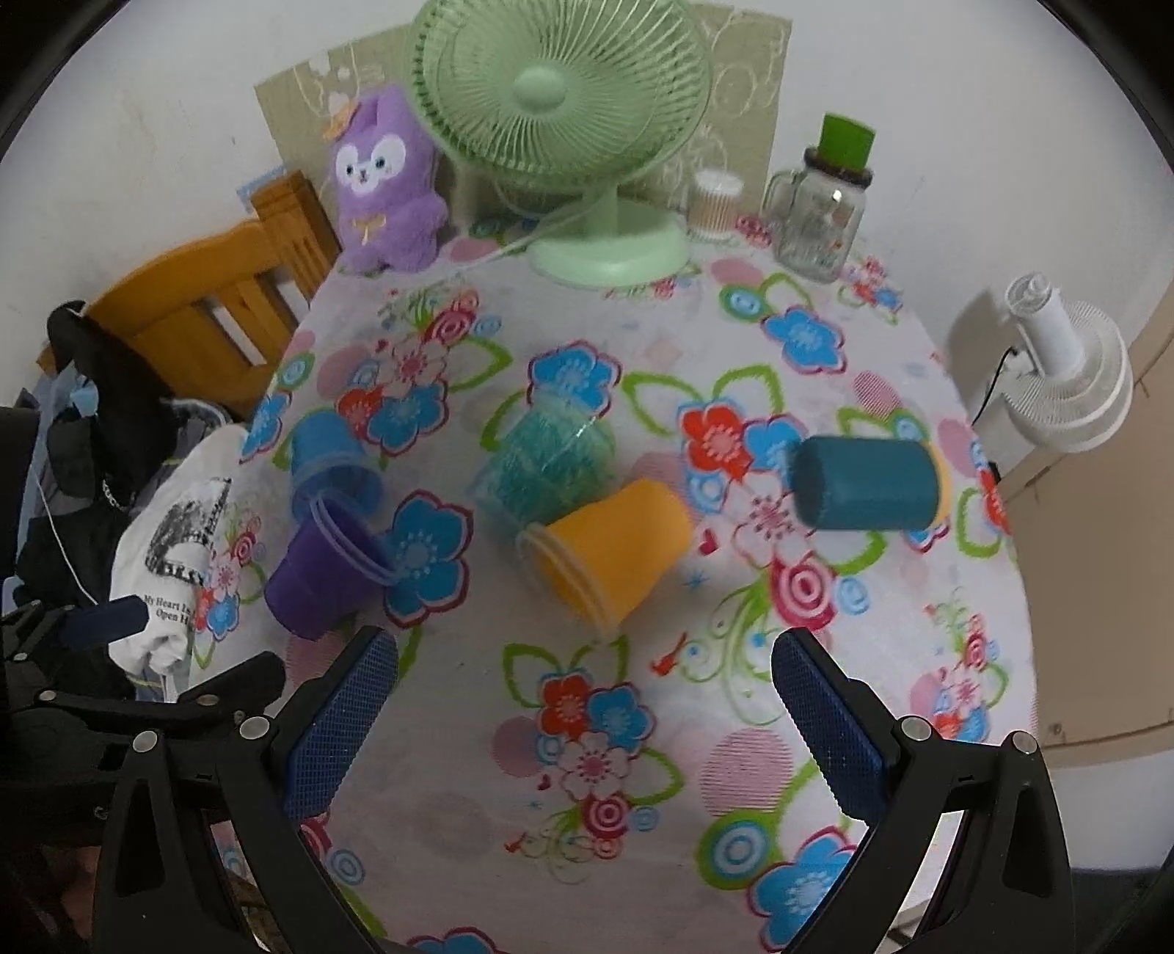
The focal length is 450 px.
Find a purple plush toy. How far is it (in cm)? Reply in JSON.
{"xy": [393, 213], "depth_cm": 37.1}
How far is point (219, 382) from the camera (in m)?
0.650
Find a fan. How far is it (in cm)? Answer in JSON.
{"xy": [585, 114], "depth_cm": 21.3}
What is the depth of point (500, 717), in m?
0.243
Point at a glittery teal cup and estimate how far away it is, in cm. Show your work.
Pixel: (548, 468)
Opposite edges: (505, 537), (591, 413)
Size in pixels = √((591 − 505)² + (537 − 413)²) = 151 px
True size ≈ 8.5 cm
Depth = focal length × true size ÷ size in pixels = 450 × 8.5 ÷ 151 = 25.3 cm
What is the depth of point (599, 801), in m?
0.219
